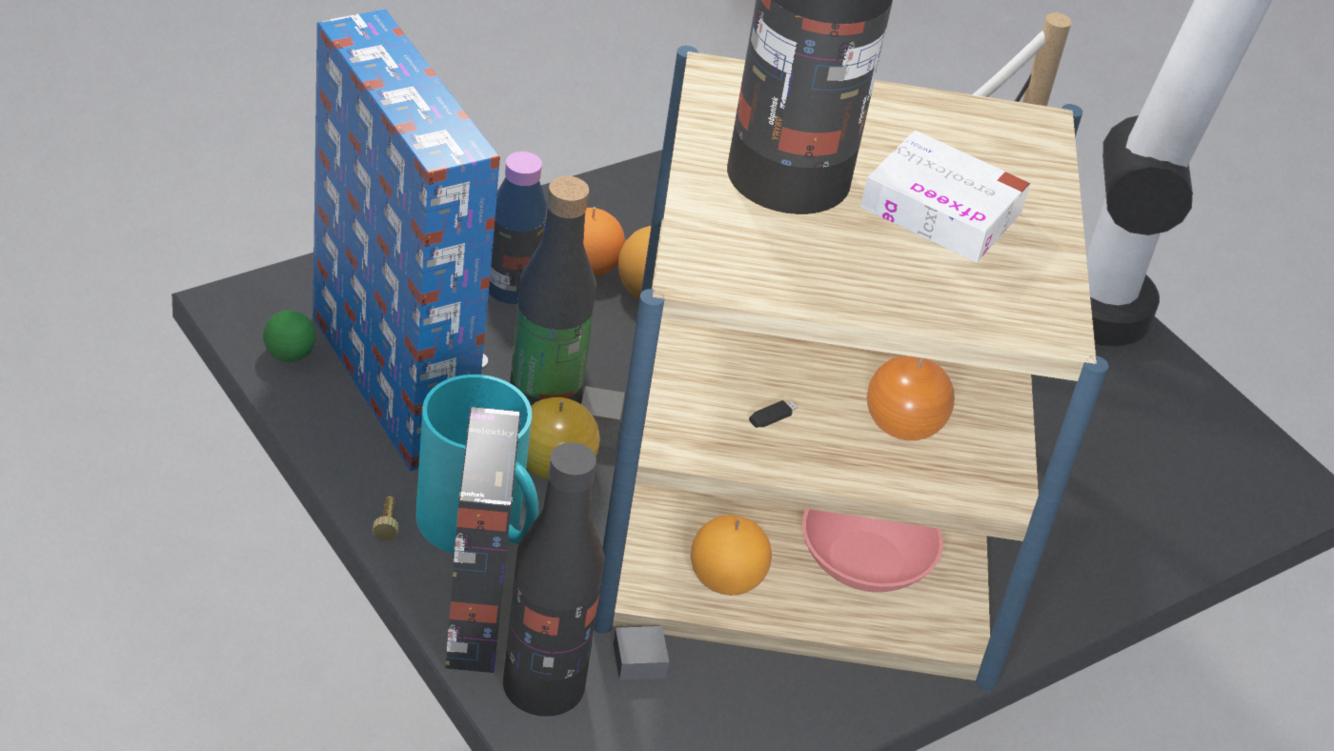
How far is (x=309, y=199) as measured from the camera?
295.4 centimetres

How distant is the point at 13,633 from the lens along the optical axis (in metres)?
2.340

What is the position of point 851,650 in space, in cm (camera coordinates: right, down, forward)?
(13.8, 20.5, 159.9)

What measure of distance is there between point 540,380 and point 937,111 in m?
0.381

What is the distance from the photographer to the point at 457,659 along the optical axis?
5.078ft

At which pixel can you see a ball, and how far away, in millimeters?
(289,335), 1744 millimeters

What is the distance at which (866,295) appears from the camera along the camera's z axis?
1.415m

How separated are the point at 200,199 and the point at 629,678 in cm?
155.8

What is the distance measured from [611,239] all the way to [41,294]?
115.5cm

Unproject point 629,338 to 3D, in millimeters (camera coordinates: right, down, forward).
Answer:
(-32, -32, 1847)

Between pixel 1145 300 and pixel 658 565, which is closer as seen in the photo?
pixel 658 565

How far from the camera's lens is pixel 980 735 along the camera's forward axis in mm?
2400

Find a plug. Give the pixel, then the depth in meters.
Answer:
(772, 414), 1.536 meters

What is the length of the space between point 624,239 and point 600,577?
19.57 inches

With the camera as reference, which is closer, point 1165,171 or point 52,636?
point 1165,171

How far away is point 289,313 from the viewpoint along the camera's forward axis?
5.759ft

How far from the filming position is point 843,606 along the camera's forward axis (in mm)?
1626

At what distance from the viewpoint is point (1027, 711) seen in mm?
2434

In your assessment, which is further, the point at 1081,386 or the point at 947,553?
the point at 947,553
